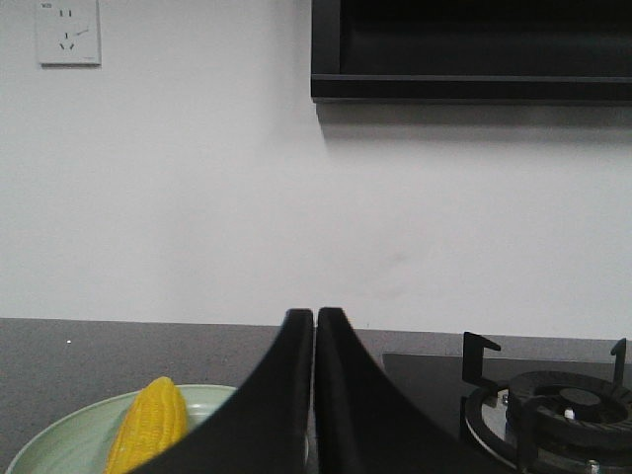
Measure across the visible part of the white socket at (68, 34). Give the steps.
Real span ~ 8.9 cm
Opposite edges: (36, 34), (100, 34)
Span in pixels = 100 - 36 = 64 px
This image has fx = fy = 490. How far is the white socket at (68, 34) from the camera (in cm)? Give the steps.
Distance from the camera = focal length * real span / span in pixels = 490 * 8.9 / 64 = 68.1 cm
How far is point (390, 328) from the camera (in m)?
0.74
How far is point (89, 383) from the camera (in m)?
0.54
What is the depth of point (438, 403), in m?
0.52
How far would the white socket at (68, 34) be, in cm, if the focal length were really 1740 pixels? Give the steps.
Distance from the camera = focal length * real span / span in pixels = 1740 * 8.9 / 64 = 242.0 cm
